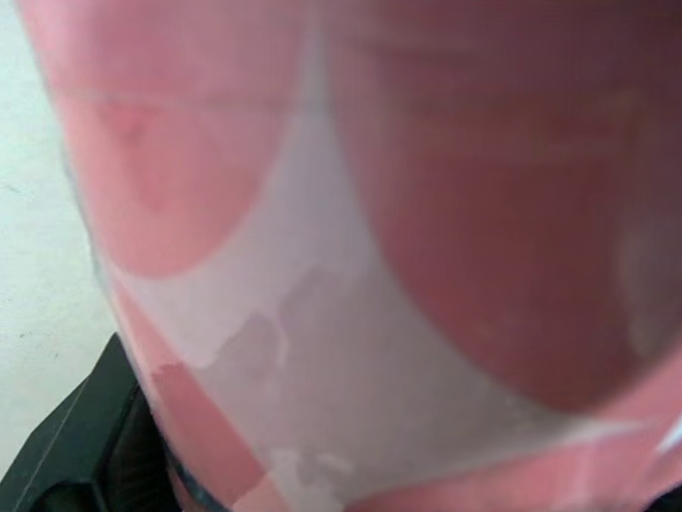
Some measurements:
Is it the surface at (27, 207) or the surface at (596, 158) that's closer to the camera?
The surface at (596, 158).
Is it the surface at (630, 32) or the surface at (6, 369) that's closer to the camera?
The surface at (630, 32).
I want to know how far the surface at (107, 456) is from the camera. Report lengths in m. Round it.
0.06 m.
